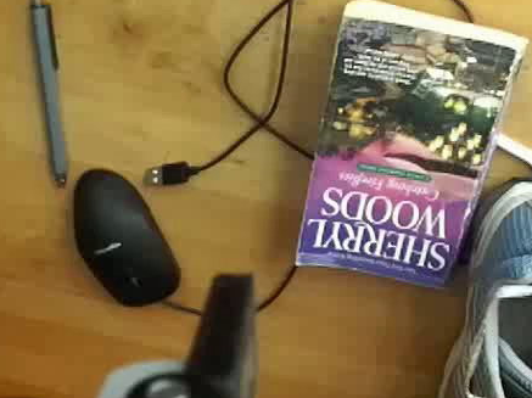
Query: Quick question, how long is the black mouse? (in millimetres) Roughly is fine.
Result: around 105 millimetres
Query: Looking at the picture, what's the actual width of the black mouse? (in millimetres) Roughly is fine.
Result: around 57 millimetres
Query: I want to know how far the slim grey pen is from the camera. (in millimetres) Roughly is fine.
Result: around 589 millimetres
